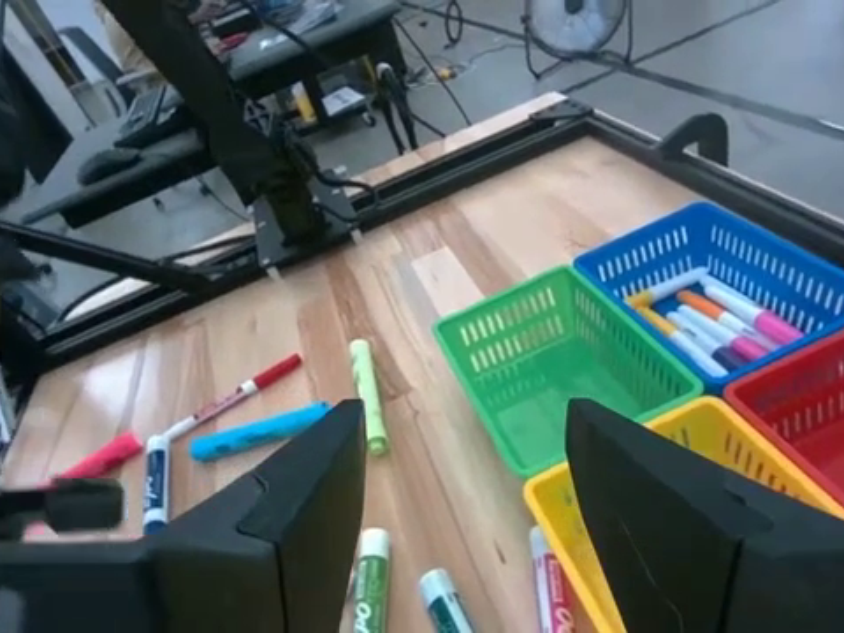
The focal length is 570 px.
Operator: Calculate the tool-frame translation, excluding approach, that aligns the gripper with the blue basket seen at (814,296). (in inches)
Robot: 9.3 inches to the right and 2.1 inches down
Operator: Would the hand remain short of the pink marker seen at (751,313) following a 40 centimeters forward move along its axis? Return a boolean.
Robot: false
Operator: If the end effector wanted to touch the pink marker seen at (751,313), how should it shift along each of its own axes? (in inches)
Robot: 8.4 inches to the right, 2.9 inches down and 10.2 inches forward
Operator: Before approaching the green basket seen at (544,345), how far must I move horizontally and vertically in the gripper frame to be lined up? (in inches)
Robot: 3.5 inches to the right and 4.6 inches down
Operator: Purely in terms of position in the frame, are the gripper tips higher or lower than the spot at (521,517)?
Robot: higher
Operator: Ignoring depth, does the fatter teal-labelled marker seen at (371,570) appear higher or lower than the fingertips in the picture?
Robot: lower
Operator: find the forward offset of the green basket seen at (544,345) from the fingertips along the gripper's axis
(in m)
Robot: approx. 0.308 meters
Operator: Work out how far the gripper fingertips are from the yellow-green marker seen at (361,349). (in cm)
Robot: approx. 37.8 centimeters
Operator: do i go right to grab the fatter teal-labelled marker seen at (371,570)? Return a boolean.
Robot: false
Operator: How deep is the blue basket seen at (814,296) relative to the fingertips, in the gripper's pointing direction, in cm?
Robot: approx. 23.6 centimeters
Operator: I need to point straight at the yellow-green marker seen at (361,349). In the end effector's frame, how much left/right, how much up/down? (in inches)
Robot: 2.1 inches to the left and 5.4 inches down
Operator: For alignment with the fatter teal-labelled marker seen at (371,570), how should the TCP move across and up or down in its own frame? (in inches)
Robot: 1.3 inches to the left and 7.6 inches down
